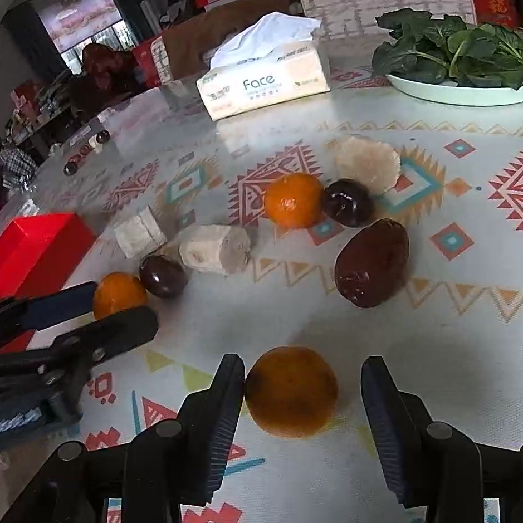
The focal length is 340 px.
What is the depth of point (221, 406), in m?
0.089
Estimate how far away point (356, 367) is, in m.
0.136
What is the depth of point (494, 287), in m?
0.138
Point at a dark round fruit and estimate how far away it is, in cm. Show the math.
Position in the image: (347, 201)
Endpoints: (324, 190), (373, 214)
Size in pixels = √((373 - 324)² + (214 - 190)²) = 55 px
Actual size ≈ 2.9 cm
Distance = focal length · actual size / size in pixels = 340 · 2.9 / 55 = 17.9 cm
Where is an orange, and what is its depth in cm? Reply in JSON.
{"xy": [292, 384], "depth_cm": 10.9}
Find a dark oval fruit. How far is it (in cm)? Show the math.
Position in the image: (368, 269)
Endpoints: (349, 242), (400, 283)
Size in pixels = √((400 - 349)² + (283 - 242)²) = 65 px
Actual size ≈ 2.9 cm
Distance = focal length · actual size / size in pixels = 340 · 2.9 / 65 = 15.2 cm
